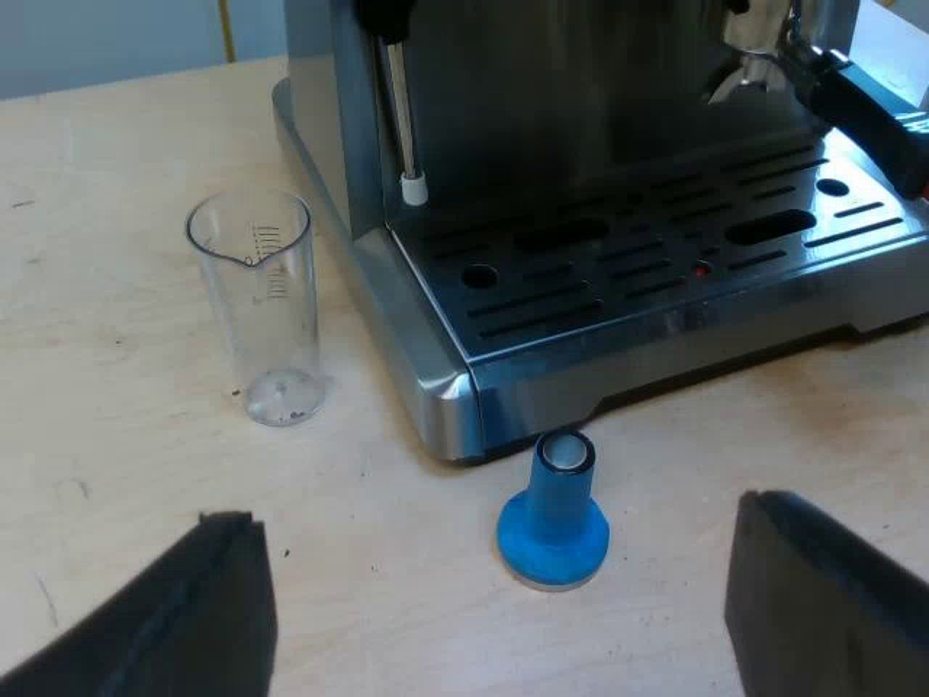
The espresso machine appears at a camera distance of 48.5 cm.
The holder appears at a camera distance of 37.5 cm.
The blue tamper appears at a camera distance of 36.7 cm.
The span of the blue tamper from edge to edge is 4.5 cm.
